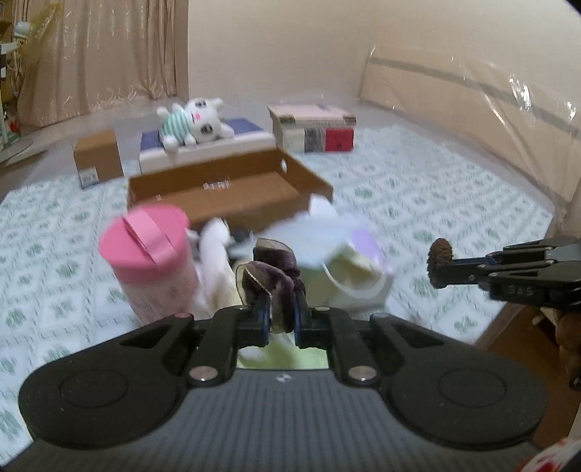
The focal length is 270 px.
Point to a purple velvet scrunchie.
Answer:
(271, 276)

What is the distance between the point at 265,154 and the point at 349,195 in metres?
0.209

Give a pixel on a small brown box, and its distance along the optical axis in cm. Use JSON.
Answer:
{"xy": [97, 158], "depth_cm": 55.0}

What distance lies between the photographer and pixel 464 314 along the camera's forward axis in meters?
0.314

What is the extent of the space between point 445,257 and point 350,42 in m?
1.887

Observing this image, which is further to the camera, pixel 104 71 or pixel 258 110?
pixel 104 71

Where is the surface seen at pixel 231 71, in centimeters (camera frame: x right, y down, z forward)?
(-29.5, -90.5, 133.7)

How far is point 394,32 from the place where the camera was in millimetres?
1367

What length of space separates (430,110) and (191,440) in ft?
5.726

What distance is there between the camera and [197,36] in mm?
1131

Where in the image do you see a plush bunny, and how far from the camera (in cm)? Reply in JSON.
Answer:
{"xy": [194, 123], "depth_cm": 60.0}

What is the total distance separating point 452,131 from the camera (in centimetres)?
123.6

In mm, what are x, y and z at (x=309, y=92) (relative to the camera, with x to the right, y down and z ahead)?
(176, -913, 1626)

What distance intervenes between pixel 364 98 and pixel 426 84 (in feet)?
1.847

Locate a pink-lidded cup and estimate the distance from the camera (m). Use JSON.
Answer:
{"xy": [153, 269], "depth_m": 0.209}

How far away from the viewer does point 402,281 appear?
1.202 ft

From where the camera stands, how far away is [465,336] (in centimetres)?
28.3

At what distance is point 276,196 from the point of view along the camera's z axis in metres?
0.551

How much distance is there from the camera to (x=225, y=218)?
0.385 metres

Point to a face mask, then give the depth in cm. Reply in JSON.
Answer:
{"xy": [319, 247], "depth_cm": 25.2}

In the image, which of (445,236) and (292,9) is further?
(292,9)

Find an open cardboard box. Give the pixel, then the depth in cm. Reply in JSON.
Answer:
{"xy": [232, 192], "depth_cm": 55.2}

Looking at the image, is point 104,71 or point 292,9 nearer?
point 292,9
